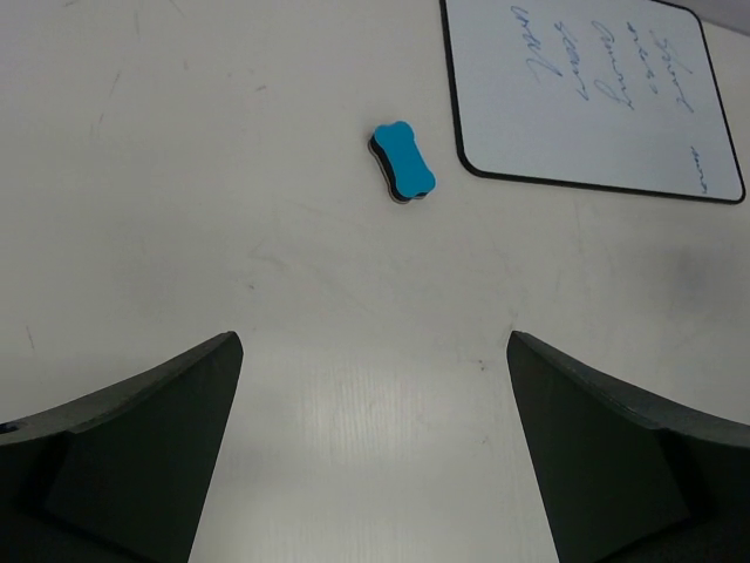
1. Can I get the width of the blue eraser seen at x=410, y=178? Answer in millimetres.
38 mm or so.
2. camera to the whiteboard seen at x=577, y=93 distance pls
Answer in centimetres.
53.3 cm from the camera.
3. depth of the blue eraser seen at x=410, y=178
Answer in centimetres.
The depth is 41.7 cm.
